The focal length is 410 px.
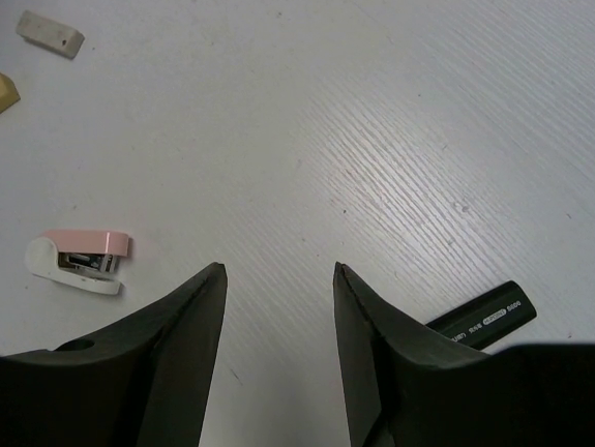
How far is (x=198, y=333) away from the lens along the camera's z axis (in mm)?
109

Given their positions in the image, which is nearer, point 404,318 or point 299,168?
point 404,318

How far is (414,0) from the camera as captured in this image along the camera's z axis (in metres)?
0.28

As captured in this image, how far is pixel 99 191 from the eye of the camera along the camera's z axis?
29.8cm

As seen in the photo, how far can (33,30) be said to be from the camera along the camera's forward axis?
324 mm

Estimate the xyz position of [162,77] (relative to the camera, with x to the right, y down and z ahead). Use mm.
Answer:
(-101, -110, 303)

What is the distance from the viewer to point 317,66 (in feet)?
0.92

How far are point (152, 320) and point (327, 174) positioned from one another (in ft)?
0.63

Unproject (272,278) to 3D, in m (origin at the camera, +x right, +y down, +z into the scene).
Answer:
(-0.016, 0.036, 0.263)

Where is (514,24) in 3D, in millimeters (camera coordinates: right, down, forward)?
(140, -128, 260)

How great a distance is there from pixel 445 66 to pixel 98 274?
272 mm

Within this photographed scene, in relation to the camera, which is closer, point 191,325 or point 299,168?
point 191,325

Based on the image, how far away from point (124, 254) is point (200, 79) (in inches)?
5.38

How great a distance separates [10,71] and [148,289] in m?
0.22

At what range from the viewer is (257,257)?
0.878 feet

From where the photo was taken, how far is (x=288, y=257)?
0.26 metres

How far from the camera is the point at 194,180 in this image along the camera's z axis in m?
0.28

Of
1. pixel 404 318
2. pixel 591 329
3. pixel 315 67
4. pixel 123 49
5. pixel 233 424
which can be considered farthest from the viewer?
pixel 123 49

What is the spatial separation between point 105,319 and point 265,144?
166mm

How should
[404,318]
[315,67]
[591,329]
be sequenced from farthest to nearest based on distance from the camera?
[315,67], [591,329], [404,318]

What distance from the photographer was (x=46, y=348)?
287mm

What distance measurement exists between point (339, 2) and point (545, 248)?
21.2 centimetres
